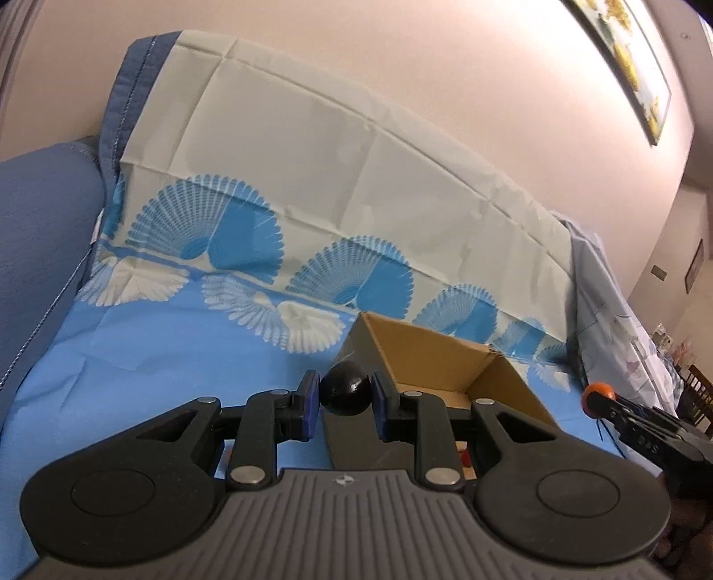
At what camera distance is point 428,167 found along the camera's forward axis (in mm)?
621

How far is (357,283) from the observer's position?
2.135ft

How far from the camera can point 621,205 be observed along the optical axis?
110.6cm

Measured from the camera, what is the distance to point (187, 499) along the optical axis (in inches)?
1.96

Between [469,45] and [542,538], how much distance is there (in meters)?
0.97

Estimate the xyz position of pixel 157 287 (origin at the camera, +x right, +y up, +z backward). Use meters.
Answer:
(-0.303, 0.018, -0.470)

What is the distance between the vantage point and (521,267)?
0.82 meters

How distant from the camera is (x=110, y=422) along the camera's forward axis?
0.25 meters

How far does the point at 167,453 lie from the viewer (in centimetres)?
6.2

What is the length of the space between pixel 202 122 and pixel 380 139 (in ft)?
1.05

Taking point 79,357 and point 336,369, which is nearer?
point 336,369

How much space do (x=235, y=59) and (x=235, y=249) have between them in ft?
1.10

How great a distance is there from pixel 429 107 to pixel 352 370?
77.2cm

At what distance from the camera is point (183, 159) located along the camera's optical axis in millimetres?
443

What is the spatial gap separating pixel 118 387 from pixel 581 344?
1327 mm

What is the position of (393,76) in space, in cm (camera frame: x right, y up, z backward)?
(10.6, 51.6, -63.8)

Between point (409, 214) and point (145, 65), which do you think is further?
point (409, 214)

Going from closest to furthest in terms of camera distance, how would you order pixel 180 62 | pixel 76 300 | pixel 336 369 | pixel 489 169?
pixel 336 369
pixel 76 300
pixel 180 62
pixel 489 169

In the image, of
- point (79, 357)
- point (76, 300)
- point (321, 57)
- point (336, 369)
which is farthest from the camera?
point (321, 57)

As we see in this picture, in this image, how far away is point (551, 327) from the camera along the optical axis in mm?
961

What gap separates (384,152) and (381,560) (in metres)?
0.63

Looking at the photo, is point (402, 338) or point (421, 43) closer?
point (402, 338)

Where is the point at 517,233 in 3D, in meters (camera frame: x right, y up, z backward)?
(0.443, 0.172, -0.773)
